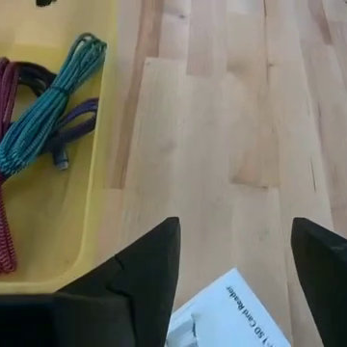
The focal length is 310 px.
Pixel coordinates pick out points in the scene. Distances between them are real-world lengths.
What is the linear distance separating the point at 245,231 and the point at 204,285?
56 mm

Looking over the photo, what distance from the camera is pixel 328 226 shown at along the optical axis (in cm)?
25.6

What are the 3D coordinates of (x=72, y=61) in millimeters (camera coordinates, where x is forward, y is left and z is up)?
(289, 89, 100)

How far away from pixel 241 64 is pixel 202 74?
4.8 cm

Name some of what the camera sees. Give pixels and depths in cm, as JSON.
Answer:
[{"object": "white card", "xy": [226, 313], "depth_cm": 22.8}]

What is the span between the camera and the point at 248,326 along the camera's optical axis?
223 mm

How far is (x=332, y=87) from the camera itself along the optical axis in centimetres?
33.5

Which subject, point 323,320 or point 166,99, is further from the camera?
point 166,99

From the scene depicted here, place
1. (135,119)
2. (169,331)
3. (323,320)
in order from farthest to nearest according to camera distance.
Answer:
(135,119)
(169,331)
(323,320)

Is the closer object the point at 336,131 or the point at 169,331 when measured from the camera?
the point at 169,331

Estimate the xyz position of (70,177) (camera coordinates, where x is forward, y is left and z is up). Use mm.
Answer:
(291, 91, -4)

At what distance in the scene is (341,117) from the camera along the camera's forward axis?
31.6 cm

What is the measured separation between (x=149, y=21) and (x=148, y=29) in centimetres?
1.3

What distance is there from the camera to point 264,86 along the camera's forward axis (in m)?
0.33

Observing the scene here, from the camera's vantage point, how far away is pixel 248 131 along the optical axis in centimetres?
30.1

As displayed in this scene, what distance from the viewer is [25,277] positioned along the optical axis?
0.808 feet

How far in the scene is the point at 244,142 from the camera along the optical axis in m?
0.29

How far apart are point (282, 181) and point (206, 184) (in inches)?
2.72
